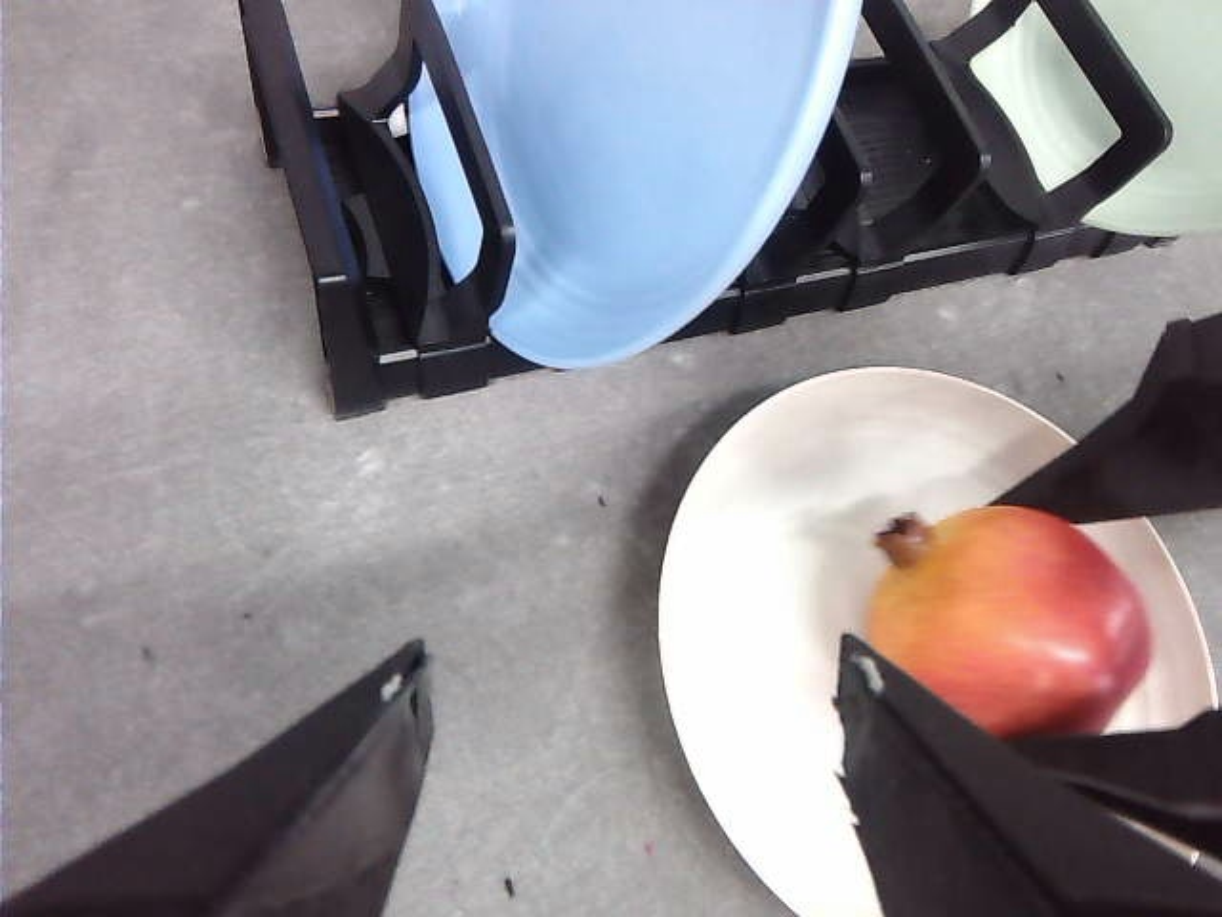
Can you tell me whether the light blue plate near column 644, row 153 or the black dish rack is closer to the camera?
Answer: the light blue plate
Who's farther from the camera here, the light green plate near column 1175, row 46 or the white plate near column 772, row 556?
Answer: the light green plate
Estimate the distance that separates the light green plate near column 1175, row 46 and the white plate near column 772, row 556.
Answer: approx. 0.287 m
